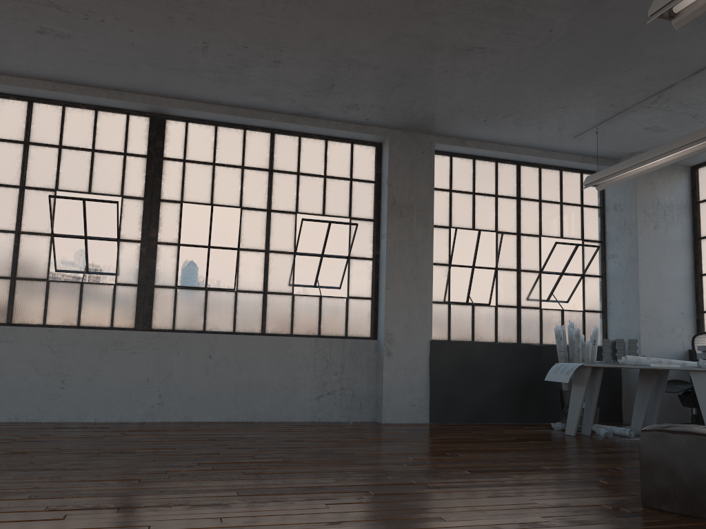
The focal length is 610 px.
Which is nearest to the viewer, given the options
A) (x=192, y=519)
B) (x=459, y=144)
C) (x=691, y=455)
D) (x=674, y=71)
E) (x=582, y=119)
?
(x=192, y=519)

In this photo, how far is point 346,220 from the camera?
1751 centimetres

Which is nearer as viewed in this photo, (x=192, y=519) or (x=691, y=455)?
(x=192, y=519)

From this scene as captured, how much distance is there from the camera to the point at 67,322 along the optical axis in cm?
598

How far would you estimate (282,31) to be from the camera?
487cm

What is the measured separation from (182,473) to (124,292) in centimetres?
308

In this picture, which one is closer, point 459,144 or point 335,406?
point 335,406

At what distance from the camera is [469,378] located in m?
6.83

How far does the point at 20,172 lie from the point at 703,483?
6.17 m

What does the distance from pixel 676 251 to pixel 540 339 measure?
1966 mm

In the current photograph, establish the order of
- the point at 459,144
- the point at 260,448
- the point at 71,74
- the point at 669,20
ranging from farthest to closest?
the point at 459,144, the point at 71,74, the point at 260,448, the point at 669,20

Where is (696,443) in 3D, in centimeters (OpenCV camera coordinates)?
(164, 77, 291)

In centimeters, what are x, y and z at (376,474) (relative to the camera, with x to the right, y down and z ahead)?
(14, 117, 369)

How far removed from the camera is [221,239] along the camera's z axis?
6.45 metres

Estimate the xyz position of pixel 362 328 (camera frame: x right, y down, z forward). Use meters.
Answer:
(0.10, 0.53, 6.82)

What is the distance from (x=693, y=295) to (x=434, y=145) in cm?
366

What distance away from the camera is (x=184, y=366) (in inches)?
243

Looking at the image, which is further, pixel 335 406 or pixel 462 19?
pixel 335 406

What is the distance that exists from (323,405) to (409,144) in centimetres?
306

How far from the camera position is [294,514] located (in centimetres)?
273

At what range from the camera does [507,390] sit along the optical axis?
6933 mm

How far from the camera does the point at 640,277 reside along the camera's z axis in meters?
7.23

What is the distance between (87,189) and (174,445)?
3.00 metres
